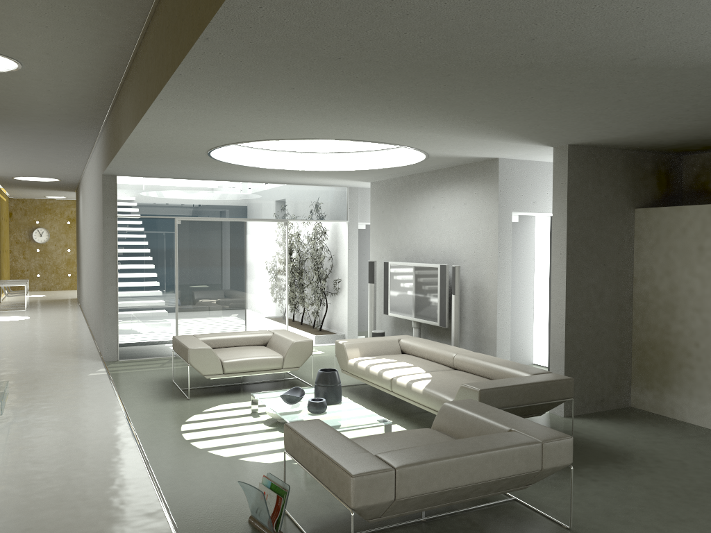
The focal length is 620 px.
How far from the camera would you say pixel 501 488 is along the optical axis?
3.59 metres

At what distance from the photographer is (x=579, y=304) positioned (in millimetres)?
6168

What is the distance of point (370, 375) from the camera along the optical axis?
6.48m

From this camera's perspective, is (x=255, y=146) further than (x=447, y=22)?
Yes

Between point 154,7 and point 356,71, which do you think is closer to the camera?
point 356,71

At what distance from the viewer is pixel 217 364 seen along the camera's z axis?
6.87m

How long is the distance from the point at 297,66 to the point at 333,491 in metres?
2.31

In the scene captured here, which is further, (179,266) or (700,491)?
(179,266)

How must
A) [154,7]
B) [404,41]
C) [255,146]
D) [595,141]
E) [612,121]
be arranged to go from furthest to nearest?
[255,146]
[595,141]
[612,121]
[154,7]
[404,41]

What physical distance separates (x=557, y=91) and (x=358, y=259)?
7.12m

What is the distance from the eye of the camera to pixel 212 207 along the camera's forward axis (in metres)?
9.53

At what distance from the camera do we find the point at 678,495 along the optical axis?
4228mm

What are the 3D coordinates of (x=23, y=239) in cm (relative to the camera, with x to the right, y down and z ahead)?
(-1169, -94, 2171)

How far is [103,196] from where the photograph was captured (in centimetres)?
884

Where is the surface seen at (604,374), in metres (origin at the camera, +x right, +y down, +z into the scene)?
(2.57, 1.11, 6.36)

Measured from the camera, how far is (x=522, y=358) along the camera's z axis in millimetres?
7437

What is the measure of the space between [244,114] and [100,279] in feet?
19.1

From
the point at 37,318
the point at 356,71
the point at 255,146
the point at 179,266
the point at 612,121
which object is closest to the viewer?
the point at 356,71

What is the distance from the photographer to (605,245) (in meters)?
6.30

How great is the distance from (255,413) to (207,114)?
10.0 ft

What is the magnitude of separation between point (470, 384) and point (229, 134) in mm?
3034

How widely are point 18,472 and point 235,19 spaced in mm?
3803

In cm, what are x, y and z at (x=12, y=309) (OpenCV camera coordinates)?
(-879, 111, 1579)
